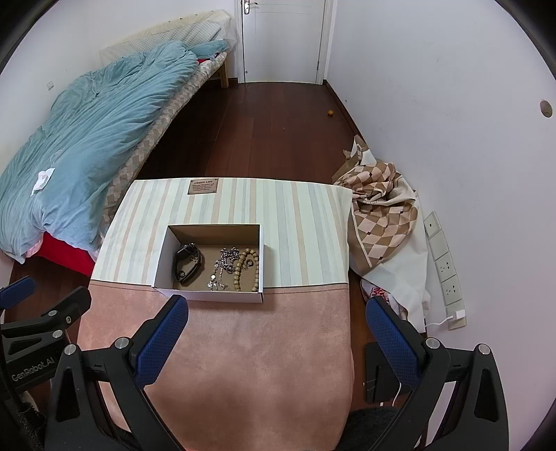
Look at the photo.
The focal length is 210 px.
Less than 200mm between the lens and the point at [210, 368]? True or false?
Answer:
False.
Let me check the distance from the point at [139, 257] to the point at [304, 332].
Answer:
Around 368mm, point to point.
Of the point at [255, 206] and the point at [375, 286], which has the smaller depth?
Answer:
It looks like the point at [255, 206] is nearer.
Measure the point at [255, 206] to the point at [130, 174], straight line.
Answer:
roughly 478mm
